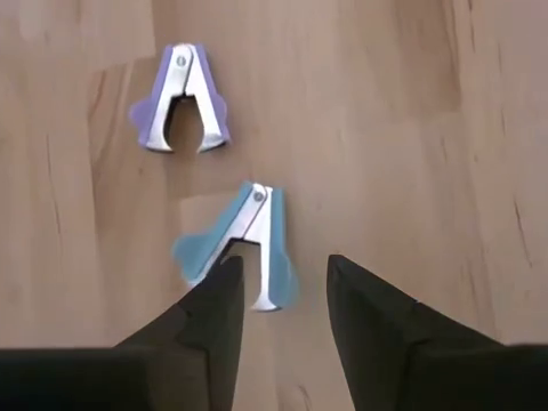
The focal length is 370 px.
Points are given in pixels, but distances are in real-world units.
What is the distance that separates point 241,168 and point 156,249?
2.38 inches

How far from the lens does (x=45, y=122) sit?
0.688 feet

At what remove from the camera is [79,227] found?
0.654 ft

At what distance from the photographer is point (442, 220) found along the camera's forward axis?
0.157 m

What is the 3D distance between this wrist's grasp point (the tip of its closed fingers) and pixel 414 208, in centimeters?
7.6

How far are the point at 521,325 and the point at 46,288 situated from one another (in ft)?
0.761

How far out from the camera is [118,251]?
192mm

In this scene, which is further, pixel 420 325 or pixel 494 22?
pixel 494 22

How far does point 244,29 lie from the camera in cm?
18.3

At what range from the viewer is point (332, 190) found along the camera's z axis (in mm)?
168

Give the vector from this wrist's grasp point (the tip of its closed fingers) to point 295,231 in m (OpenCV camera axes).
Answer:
(0.005, -0.008, 0.061)

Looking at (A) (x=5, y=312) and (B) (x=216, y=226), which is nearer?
(B) (x=216, y=226)

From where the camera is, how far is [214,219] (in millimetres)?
180

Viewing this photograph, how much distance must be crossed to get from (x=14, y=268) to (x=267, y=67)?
185mm

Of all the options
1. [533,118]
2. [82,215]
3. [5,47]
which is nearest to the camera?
[533,118]

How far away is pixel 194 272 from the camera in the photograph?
15.4 centimetres

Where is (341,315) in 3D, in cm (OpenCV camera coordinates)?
(1.7, 2.8, 9.4)

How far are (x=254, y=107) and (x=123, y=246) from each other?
0.324 ft

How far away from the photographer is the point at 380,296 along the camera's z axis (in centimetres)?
7.9

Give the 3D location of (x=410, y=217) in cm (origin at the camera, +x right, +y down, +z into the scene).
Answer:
(5.7, 0.5, 15.9)

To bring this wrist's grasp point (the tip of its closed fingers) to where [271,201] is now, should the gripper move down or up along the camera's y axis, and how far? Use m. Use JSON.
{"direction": "up", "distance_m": 0.021}

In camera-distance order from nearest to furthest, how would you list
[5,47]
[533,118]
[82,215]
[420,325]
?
[420,325] < [533,118] < [82,215] < [5,47]

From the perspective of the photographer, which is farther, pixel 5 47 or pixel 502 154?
pixel 5 47

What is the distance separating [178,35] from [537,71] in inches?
6.43

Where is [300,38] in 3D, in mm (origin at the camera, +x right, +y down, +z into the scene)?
(12, -79, 176)

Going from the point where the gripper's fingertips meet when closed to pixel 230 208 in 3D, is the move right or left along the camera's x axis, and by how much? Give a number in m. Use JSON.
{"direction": "left", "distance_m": 0.024}
